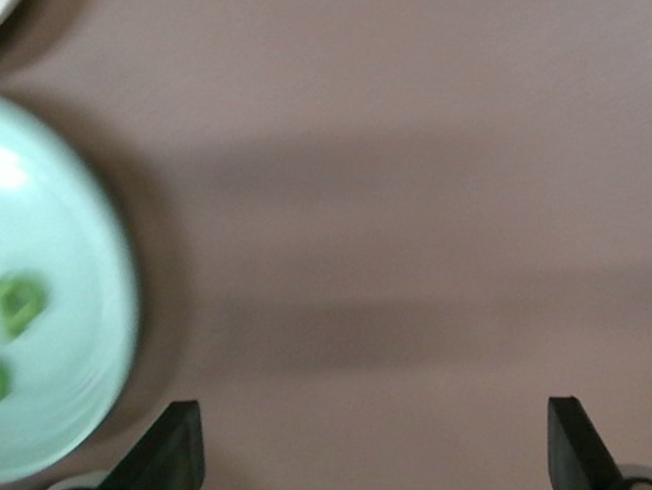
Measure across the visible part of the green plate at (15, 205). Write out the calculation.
Actual size ≈ 16.8 cm
Opposite edges: (32, 117), (32, 472)
Size in pixels = 472 - 117 = 355 px
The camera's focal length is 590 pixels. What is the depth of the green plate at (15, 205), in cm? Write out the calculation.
Depth = focal length · actual size / size in pixels = 590 · 16.8 / 355 = 27.9 cm
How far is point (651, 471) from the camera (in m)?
0.28
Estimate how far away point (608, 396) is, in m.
0.28
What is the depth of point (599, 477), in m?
0.11
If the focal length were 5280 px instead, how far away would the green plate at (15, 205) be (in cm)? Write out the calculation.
Depth = focal length · actual size / size in pixels = 5280 · 16.8 / 355 = 249.9 cm
